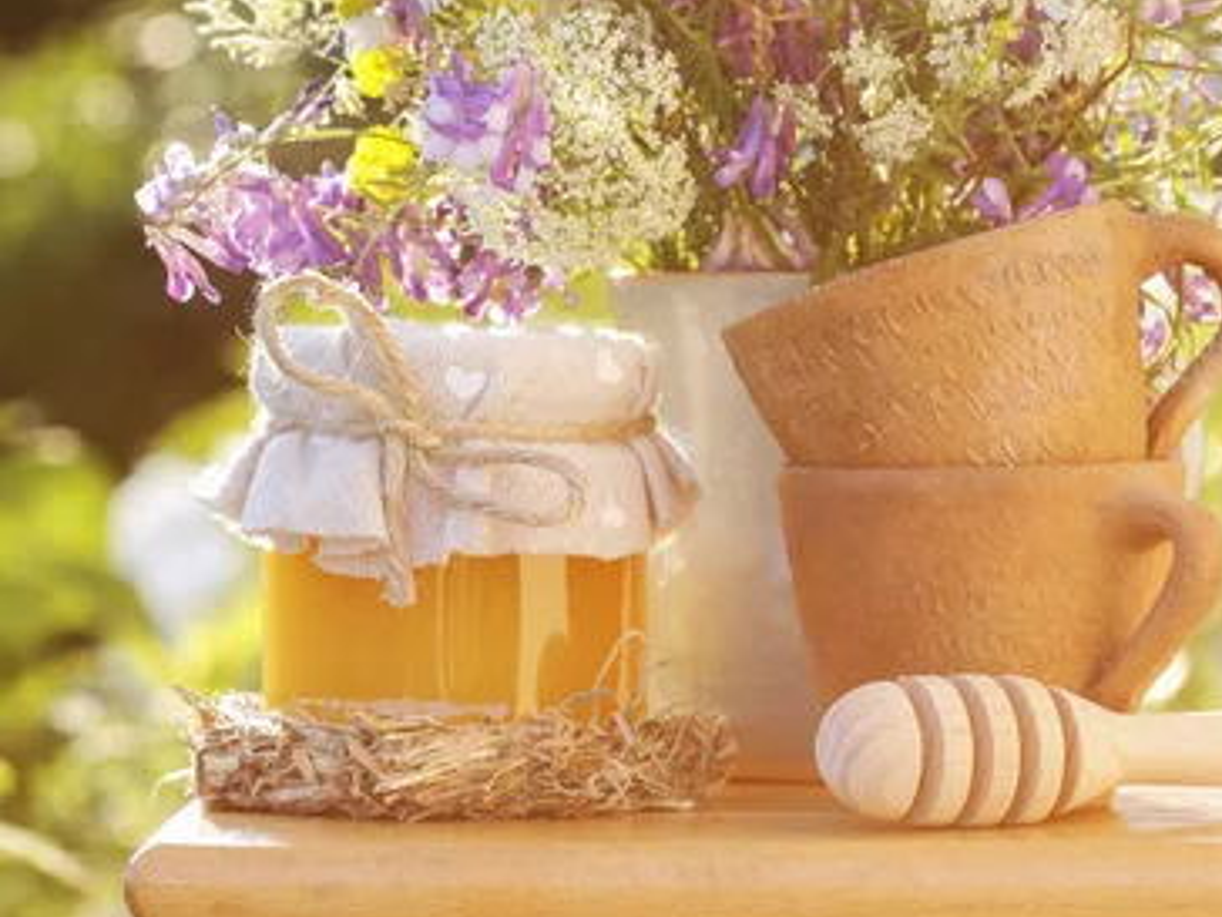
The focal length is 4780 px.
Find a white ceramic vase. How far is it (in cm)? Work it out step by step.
Location: (726, 529)
Endpoints: (693, 280), (760, 777)
Size in pixels = sqrt((760 - 693)**2 + (777 - 280)**2) = 501 px
True size ~ 11.9 cm
Distance = focal length * true size / size in pixels = 4780 * 11.9 / 501 = 113.5 cm
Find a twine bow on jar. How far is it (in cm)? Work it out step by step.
Location: (421, 424)
Endpoints: (256, 334), (579, 512)
Size in pixels = sqrt((579 - 256)**2 + (512 - 334)**2) = 369 px
True size ~ 8.0 cm
Distance = focal length * true size / size in pixels = 4780 * 8.0 / 369 = 103.6 cm
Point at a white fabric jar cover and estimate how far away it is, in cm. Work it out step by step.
Location: (448, 441)
Endpoints: (250, 434), (686, 461)
Size in pixels = sqrt((686 - 250)**2 + (461 - 434)**2) = 437 px
True size ~ 9.6 cm
Distance = focal length * true size / size in pixels = 4780 * 9.6 / 437 = 105.0 cm
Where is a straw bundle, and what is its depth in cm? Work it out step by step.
Location: (451, 764)
Endpoints: (196, 757), (726, 764)
Size in pixels = sqrt((726 - 196)**2 + (764 - 757)**2) = 530 px
True size ~ 11.5 cm
Distance = focal length * true size / size in pixels = 4780 * 11.5 / 530 = 103.7 cm
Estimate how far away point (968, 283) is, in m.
1.046
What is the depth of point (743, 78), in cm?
110.0
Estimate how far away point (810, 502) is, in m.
1.072
